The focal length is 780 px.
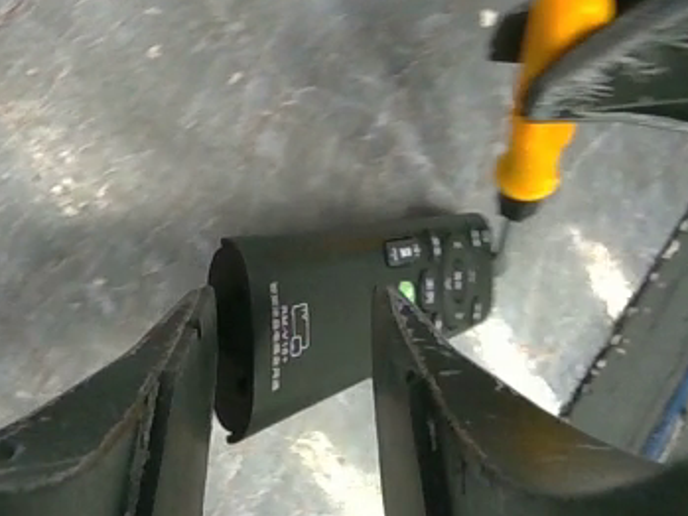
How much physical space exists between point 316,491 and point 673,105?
0.513 feet

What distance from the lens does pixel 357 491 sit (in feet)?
0.863

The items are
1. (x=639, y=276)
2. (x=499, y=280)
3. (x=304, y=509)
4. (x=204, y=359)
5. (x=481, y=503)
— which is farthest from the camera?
(x=639, y=276)

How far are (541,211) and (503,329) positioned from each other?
0.164 feet

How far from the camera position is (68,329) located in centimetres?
19.7

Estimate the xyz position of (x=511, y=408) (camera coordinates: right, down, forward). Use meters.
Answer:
(0.019, 0.017, 0.090)

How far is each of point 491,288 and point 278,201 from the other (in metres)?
0.081

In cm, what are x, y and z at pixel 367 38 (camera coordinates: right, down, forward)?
(0.8, -7.2, 25.0)

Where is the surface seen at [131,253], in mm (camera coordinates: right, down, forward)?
(-57, -1, 206)

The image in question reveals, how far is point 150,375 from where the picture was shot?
0.099 metres

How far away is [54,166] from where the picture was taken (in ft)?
0.626

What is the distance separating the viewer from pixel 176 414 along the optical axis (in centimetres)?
9.6

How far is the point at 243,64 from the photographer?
22.2 centimetres

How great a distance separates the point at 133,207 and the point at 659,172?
25.8cm

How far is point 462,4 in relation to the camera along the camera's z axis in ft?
0.904

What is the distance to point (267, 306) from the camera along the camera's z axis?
15.7 cm

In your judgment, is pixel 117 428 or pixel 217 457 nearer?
pixel 117 428

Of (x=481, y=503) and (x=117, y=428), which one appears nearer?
(x=481, y=503)

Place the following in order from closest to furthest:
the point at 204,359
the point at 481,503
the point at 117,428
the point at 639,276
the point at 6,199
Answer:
the point at 481,503
the point at 117,428
the point at 204,359
the point at 6,199
the point at 639,276

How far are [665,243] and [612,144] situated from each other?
2.47 inches

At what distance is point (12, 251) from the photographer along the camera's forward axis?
18.6cm

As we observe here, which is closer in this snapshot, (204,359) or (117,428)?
(117,428)

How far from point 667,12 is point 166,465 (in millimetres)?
150
